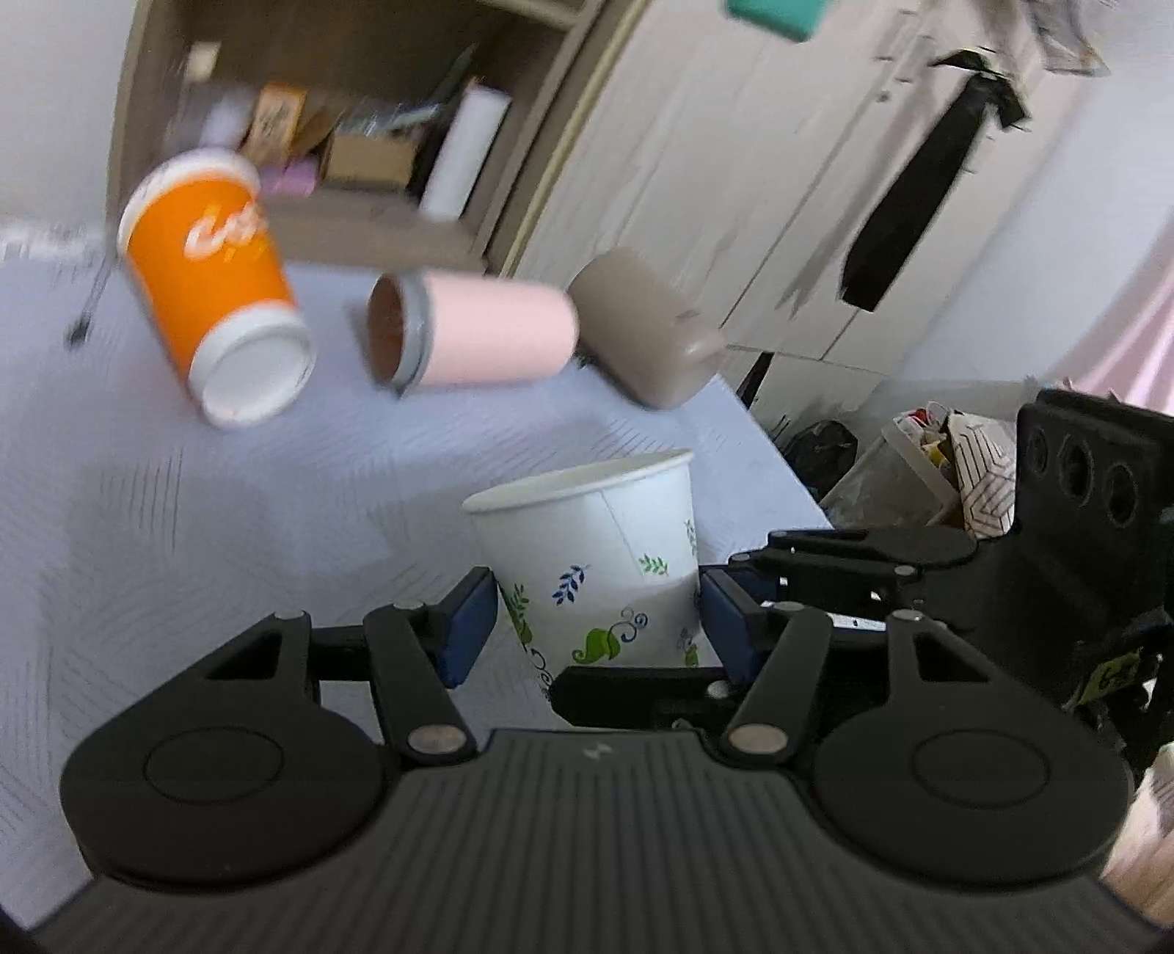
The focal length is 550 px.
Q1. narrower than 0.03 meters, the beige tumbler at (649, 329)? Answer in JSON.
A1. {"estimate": false}

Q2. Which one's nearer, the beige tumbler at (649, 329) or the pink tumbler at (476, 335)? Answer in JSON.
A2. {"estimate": "pink tumbler"}

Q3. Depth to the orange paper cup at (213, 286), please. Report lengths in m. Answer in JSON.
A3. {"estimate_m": 0.18}

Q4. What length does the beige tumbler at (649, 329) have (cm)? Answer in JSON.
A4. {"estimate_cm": 12}

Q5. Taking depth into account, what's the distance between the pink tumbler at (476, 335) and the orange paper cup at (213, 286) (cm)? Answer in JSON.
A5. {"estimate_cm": 14}

